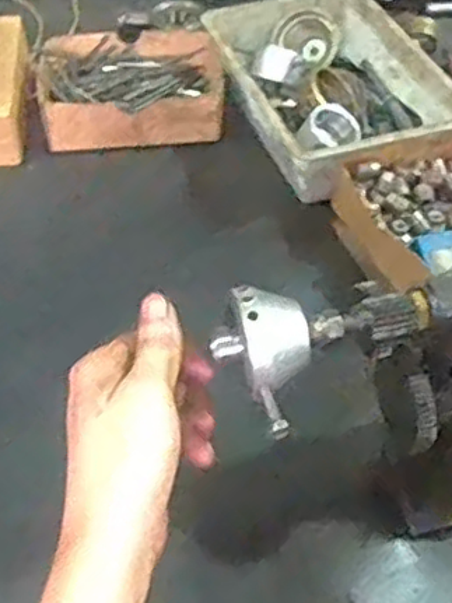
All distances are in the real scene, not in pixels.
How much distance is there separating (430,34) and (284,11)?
0.514 feet

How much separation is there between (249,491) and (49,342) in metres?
0.20

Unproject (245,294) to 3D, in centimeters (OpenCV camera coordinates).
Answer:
(0.9, -0.3, 37.0)

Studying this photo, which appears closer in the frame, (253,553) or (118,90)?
(253,553)

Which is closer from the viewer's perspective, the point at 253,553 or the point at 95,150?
the point at 253,553

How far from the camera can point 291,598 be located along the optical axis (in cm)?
46.6

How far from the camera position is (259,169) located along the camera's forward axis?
72.4cm

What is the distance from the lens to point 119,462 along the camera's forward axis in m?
0.33

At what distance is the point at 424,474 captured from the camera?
511 millimetres

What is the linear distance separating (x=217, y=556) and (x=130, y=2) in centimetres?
69.5

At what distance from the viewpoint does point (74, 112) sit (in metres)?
0.71

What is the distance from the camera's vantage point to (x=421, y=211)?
0.66 m

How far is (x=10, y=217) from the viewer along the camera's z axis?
2.292ft

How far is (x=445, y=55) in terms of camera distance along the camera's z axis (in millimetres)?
861

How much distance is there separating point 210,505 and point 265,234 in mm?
264

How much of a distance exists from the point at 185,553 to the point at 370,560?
0.11 metres

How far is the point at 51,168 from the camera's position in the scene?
2.408ft

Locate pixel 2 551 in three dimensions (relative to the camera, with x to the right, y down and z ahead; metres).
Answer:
(-0.137, 0.152, 0.494)

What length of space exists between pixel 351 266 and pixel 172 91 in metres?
0.27

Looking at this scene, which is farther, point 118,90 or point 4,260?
point 118,90

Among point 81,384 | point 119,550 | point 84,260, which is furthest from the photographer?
point 84,260

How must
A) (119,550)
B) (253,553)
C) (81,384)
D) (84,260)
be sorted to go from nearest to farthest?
(119,550) < (81,384) < (253,553) < (84,260)

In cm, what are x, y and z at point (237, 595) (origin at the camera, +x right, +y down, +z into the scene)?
(0.6, 16.4, 46.1)
